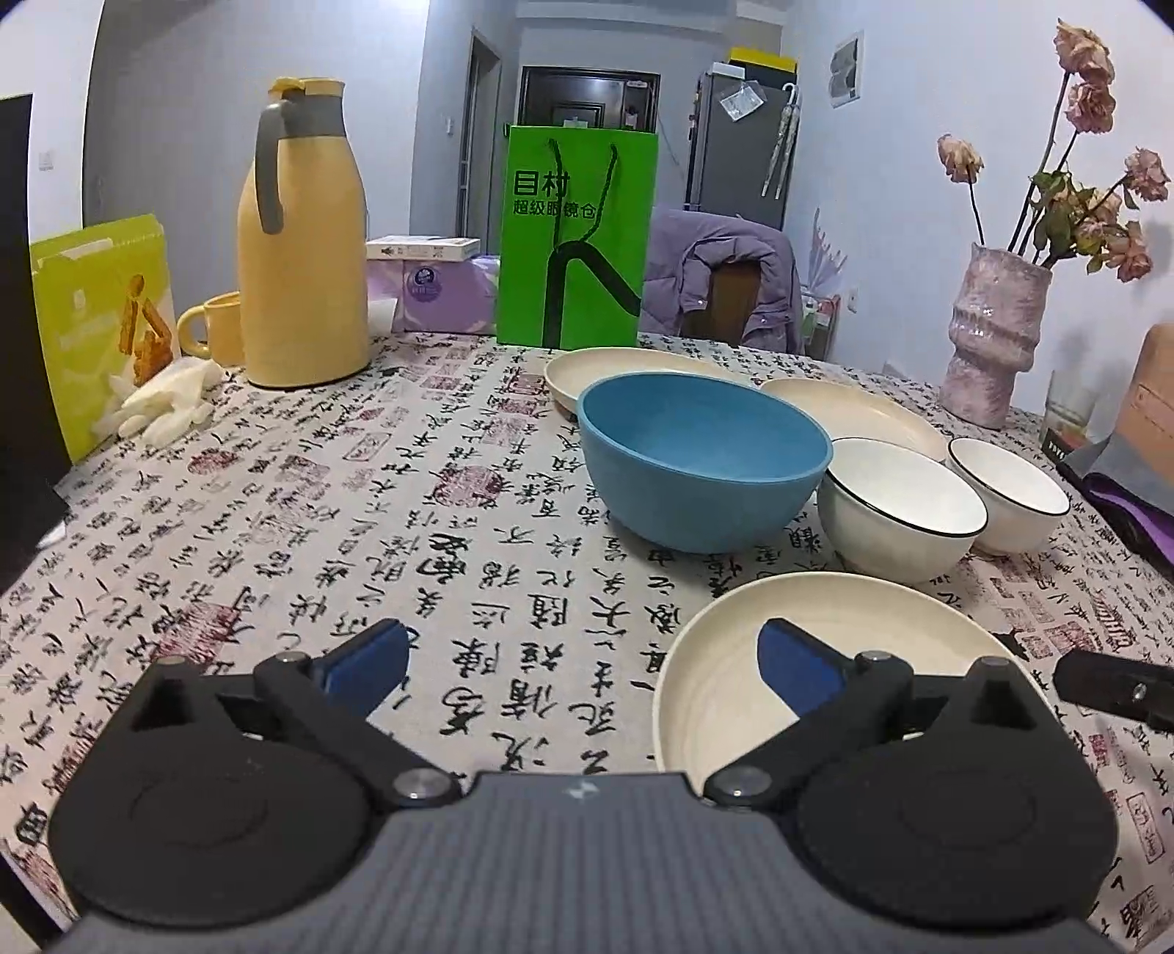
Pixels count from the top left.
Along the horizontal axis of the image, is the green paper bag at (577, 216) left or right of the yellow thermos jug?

right

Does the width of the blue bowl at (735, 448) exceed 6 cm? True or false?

true

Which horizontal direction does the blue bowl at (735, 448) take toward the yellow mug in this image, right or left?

left

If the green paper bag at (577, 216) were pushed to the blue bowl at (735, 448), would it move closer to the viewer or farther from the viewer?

closer

